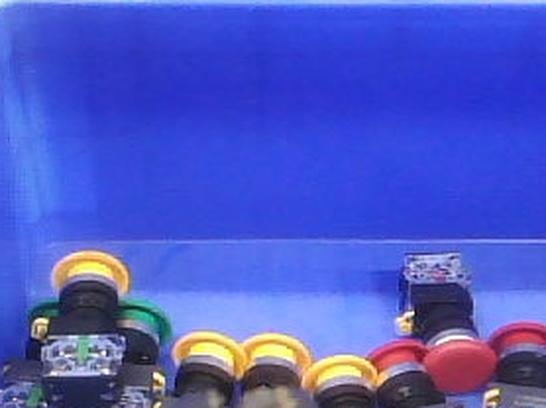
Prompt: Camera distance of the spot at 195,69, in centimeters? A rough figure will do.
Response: 50 cm

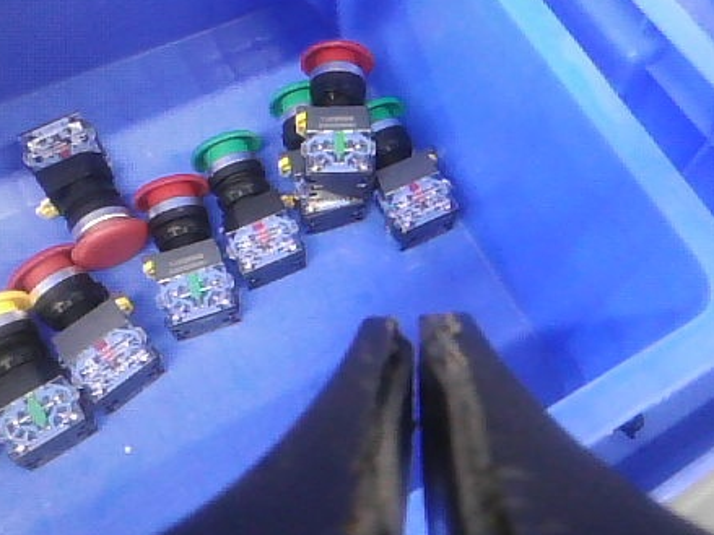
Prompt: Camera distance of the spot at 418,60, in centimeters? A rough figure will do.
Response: 39 cm

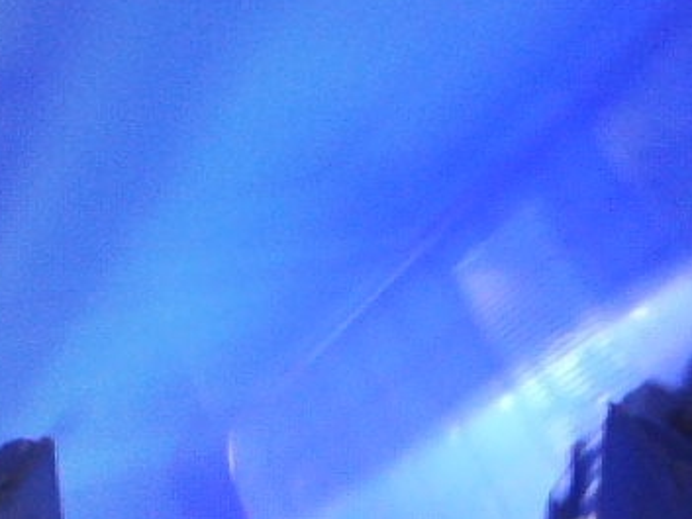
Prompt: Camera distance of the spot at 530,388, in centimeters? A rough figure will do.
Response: 25 cm

